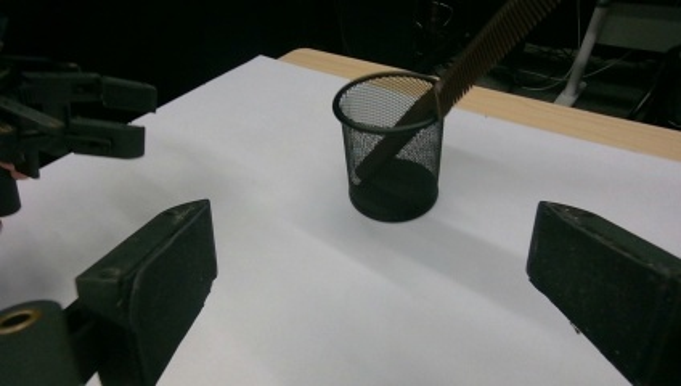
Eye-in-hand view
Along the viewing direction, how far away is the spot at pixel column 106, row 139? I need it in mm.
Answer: 223 mm
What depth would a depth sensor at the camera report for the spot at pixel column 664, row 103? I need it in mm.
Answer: 770 mm
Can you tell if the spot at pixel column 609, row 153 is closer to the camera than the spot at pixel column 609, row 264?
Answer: no
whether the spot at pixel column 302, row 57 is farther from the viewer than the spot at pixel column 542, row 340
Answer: yes
